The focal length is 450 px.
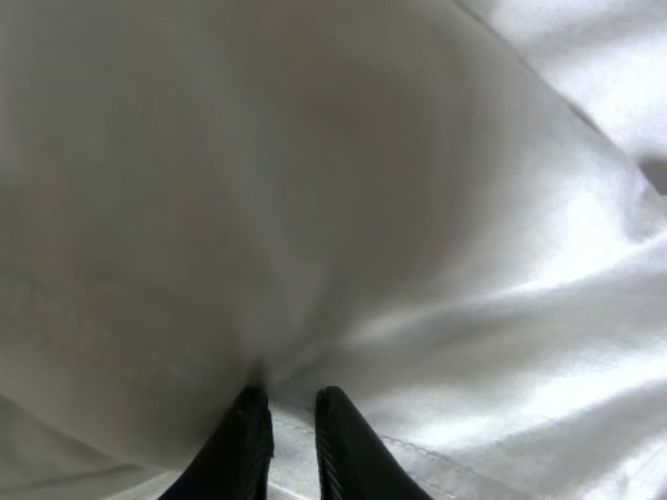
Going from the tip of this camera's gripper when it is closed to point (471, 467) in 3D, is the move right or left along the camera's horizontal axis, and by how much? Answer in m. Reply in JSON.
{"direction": "right", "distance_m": 0.044}

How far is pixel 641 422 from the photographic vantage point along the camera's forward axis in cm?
13.0

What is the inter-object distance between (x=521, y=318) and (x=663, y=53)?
6.4cm

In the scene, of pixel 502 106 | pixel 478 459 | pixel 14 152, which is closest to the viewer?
pixel 14 152

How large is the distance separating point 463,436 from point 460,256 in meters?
0.047

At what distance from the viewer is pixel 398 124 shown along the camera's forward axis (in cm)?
9.0

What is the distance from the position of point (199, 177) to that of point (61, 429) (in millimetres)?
58

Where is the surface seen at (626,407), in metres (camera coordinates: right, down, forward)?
(0.078, 0.042, 0.127)

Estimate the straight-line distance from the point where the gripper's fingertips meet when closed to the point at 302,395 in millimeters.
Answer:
5

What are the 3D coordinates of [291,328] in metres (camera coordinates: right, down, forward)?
(-0.009, 0.016, 0.094)

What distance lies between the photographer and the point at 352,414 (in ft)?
0.260

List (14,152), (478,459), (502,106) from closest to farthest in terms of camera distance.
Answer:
1. (14,152)
2. (502,106)
3. (478,459)

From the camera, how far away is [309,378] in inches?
3.84

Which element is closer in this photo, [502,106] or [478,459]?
[502,106]

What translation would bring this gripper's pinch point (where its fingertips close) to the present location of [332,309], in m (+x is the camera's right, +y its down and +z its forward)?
(0.009, -0.022, 0.000)

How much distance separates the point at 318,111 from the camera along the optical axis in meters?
0.085

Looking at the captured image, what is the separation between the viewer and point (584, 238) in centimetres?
10.6

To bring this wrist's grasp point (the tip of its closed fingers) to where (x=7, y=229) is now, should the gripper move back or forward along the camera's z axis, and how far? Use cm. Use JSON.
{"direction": "back", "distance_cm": 1.9}

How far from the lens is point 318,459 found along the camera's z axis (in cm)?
9.4

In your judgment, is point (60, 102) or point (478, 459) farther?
point (478, 459)

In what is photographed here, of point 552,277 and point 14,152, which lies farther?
point 552,277

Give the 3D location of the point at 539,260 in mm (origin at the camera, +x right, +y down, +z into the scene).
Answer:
(46, 2, 105)

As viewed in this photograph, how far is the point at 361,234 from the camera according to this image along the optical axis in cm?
9.3

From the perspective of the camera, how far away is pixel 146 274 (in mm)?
84
